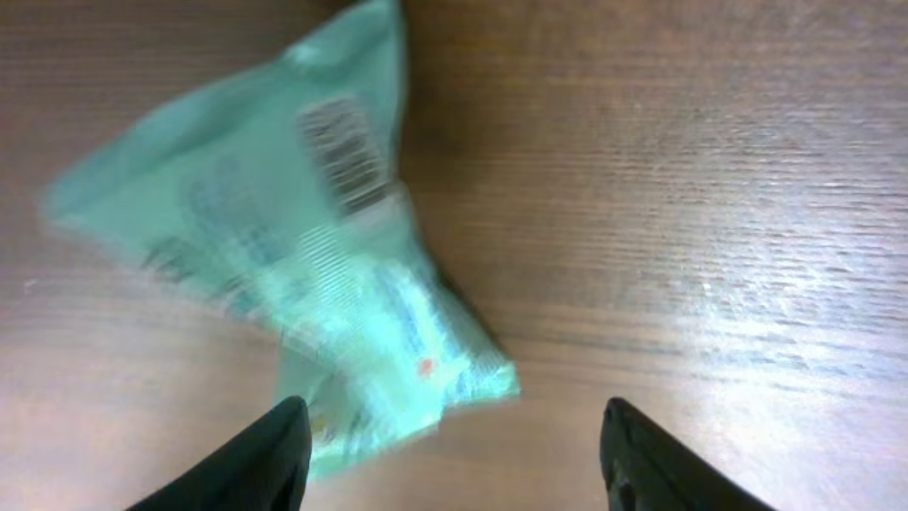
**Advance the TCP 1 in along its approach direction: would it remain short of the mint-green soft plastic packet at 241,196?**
No.

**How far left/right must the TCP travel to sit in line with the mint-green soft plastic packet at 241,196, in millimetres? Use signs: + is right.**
-40

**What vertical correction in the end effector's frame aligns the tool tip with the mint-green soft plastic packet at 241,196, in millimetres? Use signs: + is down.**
-45

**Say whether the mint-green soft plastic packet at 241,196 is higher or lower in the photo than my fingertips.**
Higher.

